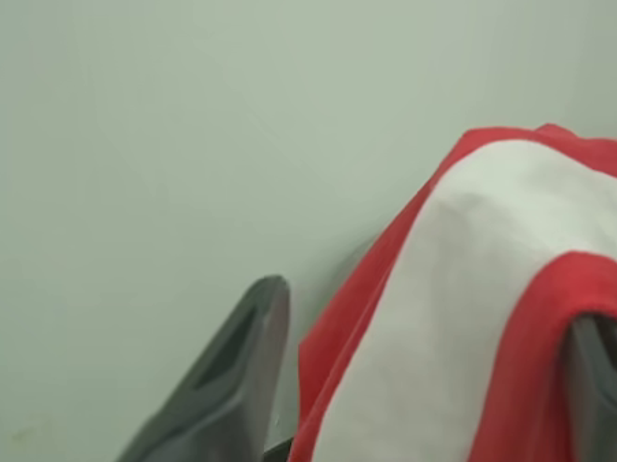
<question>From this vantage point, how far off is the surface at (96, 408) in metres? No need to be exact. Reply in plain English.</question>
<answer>Its depth is about 0.60 m.</answer>
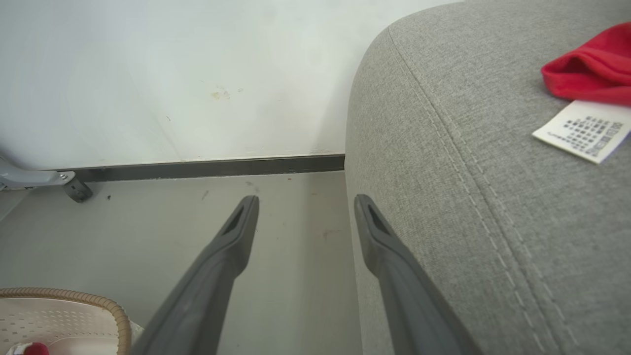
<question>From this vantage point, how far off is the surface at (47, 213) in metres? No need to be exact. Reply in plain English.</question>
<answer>Its depth is about 0.56 m.</answer>
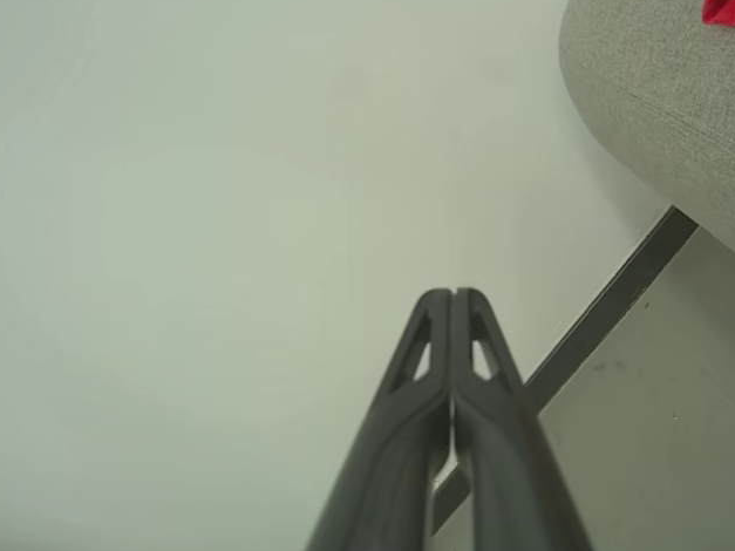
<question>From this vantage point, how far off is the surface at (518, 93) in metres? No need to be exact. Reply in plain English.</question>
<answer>Its depth is about 0.52 m.</answer>
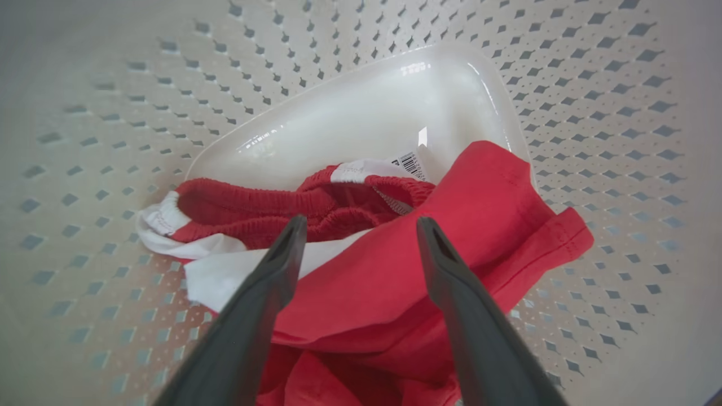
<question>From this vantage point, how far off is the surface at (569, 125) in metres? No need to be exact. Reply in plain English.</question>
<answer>Its depth is about 0.17 m.</answer>
